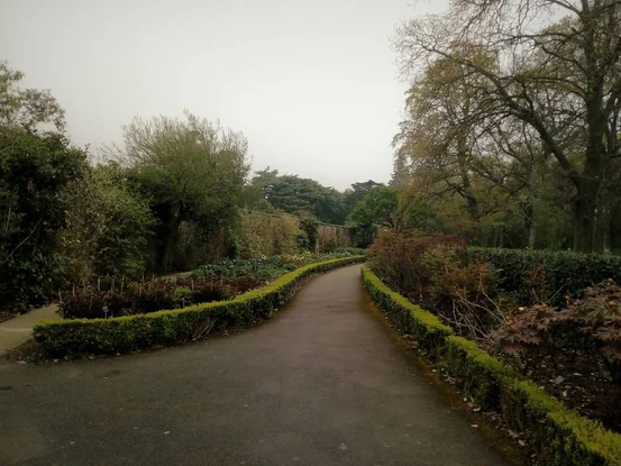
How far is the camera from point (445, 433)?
3.62m

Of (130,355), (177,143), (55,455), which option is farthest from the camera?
(177,143)

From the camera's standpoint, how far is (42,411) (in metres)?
4.03

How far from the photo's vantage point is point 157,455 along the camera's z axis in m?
3.19

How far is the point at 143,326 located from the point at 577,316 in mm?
5912

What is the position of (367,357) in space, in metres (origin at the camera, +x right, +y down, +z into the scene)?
(0.89, 1.94, 6.09)

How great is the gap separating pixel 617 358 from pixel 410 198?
20.4m

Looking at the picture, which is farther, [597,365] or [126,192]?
[126,192]

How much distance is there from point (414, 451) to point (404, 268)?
792 centimetres

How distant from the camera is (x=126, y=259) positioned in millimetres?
11924

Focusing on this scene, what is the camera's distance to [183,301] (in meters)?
7.53

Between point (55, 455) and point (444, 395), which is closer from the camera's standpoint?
point (55, 455)

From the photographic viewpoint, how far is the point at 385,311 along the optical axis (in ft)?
32.0

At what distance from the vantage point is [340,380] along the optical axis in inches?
199

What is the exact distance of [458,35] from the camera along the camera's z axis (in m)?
9.38

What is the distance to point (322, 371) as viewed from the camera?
541 centimetres

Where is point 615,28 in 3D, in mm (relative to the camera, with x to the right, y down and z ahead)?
(6637, -4439, 8495)

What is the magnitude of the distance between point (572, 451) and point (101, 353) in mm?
6094

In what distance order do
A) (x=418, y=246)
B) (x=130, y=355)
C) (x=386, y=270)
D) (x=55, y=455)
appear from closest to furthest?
(x=55, y=455), (x=130, y=355), (x=418, y=246), (x=386, y=270)

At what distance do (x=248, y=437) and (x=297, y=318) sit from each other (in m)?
5.60

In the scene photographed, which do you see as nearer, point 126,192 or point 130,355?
point 130,355

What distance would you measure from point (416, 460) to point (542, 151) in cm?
1511

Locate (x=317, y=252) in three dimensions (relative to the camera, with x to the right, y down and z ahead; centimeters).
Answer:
(46, 129, 2651)
